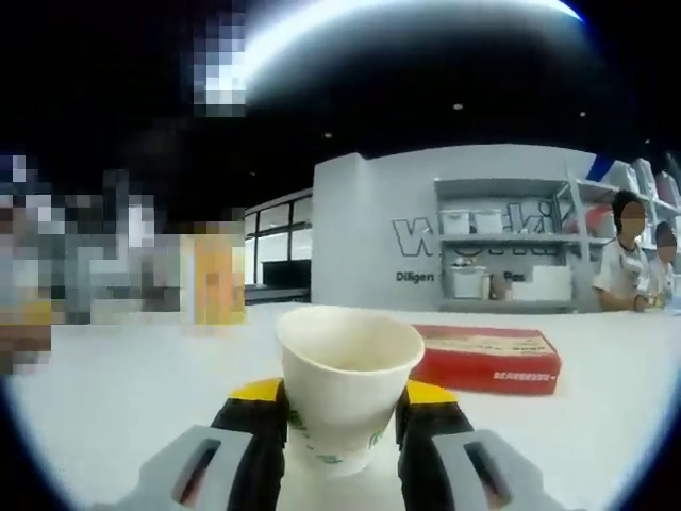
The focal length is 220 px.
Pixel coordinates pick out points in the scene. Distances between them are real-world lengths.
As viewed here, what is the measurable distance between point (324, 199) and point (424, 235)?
1.47 m

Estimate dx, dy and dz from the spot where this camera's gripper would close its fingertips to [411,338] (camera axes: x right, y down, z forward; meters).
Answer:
(0.020, -0.026, -0.030)

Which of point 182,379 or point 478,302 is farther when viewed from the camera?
point 478,302

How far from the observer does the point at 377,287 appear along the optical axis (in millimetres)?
2778

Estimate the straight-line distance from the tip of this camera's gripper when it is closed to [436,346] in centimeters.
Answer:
17.6

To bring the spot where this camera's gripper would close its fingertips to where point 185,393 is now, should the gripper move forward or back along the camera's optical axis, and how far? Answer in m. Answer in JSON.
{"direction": "forward", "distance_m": 0.048}

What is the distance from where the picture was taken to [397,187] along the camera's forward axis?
2690mm

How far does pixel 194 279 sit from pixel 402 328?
57.7cm

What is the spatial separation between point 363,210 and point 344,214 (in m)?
0.26

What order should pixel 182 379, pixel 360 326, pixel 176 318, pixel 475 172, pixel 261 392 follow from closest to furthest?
pixel 261 392
pixel 360 326
pixel 182 379
pixel 176 318
pixel 475 172

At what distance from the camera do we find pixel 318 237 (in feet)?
10.14

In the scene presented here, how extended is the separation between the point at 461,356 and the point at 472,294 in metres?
1.90

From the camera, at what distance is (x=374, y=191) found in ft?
9.27

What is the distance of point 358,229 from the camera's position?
2797 millimetres

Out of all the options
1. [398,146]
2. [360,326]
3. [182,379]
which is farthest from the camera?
[398,146]

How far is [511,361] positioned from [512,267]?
8.632 ft

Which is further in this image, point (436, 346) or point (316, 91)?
point (316, 91)

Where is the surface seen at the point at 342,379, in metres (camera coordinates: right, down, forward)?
(0.000, 0.034, 0.067)

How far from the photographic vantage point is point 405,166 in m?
2.62

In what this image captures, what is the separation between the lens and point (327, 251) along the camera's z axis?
3026 millimetres

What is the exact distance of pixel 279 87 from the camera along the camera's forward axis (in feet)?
5.34

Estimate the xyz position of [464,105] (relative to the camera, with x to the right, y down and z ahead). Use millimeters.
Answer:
(1355, -1898, 1700)

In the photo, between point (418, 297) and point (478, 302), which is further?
point (418, 297)

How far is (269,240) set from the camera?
13.520ft

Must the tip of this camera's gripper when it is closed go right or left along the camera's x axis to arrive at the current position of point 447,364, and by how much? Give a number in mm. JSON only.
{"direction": "right", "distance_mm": 115}

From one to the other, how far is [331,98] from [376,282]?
227.5 centimetres

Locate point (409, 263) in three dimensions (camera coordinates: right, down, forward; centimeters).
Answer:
(79.2, -13.9, 263.5)
